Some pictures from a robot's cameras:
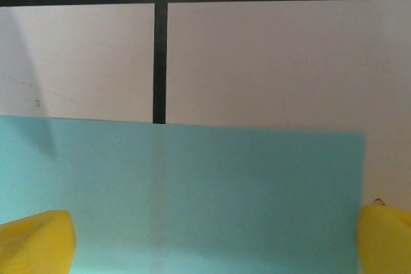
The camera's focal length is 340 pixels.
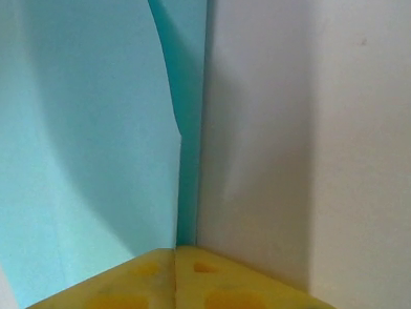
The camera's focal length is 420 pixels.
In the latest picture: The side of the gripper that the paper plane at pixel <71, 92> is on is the left.
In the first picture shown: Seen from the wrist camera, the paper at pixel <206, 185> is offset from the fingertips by 0.2 centimeters to the left.
